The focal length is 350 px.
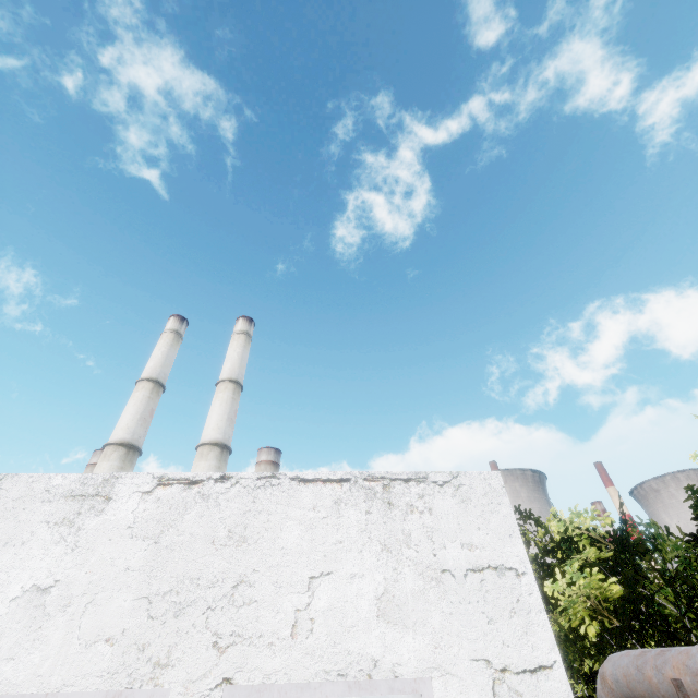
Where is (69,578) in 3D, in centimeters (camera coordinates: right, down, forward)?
(-411, 338, 513)

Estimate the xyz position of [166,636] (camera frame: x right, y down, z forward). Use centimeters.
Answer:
(-249, 392, 476)

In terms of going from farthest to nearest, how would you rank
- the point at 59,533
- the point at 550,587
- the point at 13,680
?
1. the point at 550,587
2. the point at 59,533
3. the point at 13,680

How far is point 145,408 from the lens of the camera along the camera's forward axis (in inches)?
1145

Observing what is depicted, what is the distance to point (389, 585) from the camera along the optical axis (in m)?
5.30

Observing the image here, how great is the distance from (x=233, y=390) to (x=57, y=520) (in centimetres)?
2564

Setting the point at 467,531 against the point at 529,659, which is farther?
the point at 467,531

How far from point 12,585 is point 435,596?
6176 millimetres

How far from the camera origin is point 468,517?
6.02 metres

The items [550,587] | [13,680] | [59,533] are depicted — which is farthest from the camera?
[550,587]

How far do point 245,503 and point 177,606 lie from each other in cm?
159

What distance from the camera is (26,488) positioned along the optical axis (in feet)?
19.5

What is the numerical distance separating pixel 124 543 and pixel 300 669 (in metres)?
3.22

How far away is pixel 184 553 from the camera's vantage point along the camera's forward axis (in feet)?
17.8

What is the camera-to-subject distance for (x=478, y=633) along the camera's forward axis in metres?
4.97

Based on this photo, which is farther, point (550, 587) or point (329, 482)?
point (550, 587)

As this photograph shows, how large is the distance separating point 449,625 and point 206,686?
333cm

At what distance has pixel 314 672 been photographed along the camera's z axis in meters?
4.60

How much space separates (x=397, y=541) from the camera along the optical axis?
18.7 ft

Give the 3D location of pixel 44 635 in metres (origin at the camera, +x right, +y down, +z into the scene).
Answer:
(-4.10, 3.85, 4.70)

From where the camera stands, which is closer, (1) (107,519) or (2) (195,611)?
(2) (195,611)

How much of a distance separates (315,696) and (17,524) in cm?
526

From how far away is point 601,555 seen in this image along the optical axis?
357 inches
